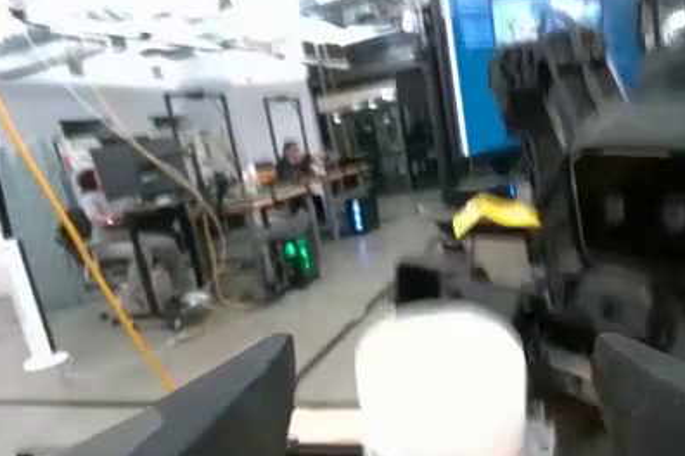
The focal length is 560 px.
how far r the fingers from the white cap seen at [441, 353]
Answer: 0.4 centimetres
